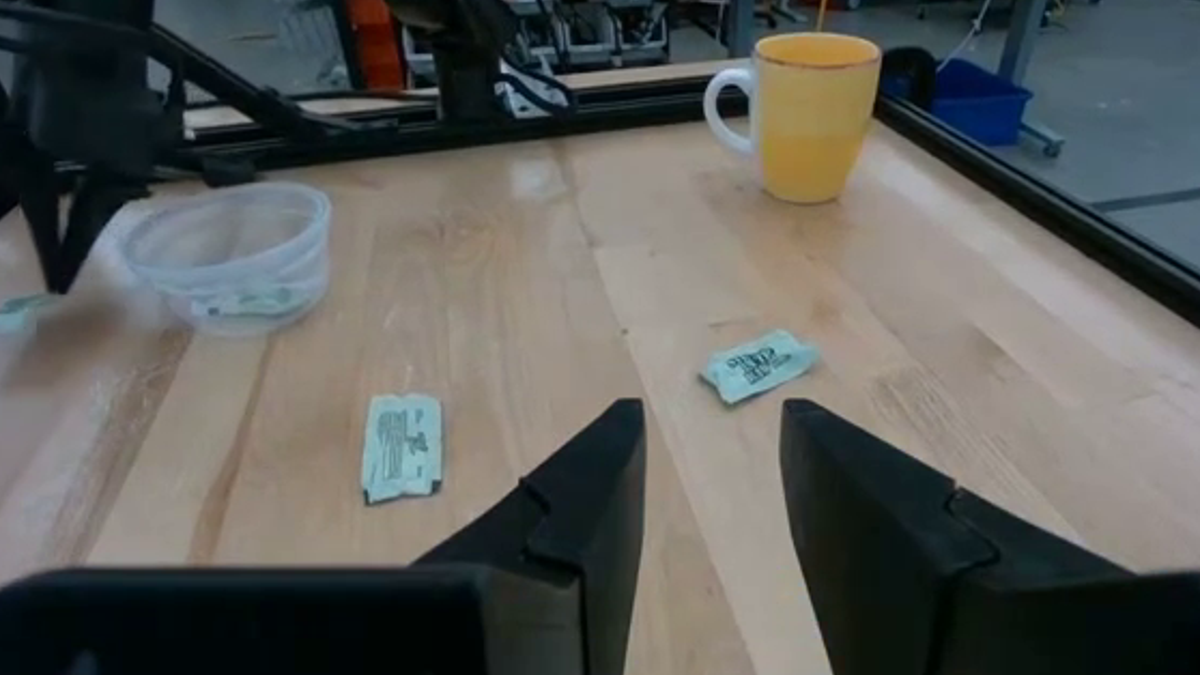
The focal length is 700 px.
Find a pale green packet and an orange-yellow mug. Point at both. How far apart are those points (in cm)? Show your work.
Pale green packet: pixel (755, 366), depth ≈ 34.5 cm
Orange-yellow mug: pixel (807, 84), depth ≈ 43.9 cm
Offset in the image plane ≈ 17.7 cm
Depth offset = 43.9 − 34.5 = 9.4 cm
Total distance = √(offset in the image plane² + depth offset²) = √(17.7² + 9.4²) = 20.0 cm
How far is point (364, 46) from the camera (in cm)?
229.5
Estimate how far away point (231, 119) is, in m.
0.610
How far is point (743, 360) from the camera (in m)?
0.348
